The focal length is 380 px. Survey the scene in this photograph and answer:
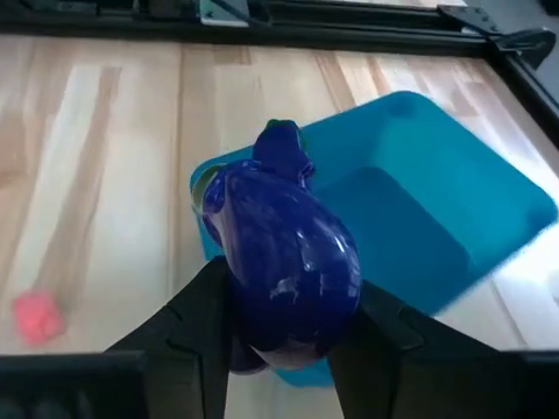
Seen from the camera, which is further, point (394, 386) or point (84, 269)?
point (84, 269)

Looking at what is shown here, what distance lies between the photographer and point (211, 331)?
0.213ft

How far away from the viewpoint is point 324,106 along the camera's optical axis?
353mm

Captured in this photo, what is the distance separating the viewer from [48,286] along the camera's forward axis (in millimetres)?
210

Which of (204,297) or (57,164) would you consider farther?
(57,164)

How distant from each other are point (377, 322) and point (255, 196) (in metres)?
0.04

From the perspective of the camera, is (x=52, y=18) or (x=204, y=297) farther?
(x=52, y=18)

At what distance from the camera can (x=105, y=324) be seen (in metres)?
0.20

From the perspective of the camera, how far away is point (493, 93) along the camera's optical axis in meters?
0.41

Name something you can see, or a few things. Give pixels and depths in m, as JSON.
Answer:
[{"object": "dark blue toy eggplant", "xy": [285, 249], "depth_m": 0.077}]

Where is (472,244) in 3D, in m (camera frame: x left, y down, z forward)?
(-0.135, 0.025, 0.278)

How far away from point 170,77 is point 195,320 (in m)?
0.32

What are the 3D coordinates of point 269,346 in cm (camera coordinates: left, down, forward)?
(0.2, 2.9, 8.0)

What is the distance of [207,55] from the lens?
1.216 ft

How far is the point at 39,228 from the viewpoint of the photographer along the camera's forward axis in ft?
0.76

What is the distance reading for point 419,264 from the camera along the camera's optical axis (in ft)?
0.88

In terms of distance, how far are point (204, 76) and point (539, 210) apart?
281mm

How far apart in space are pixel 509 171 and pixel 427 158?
0.05 meters
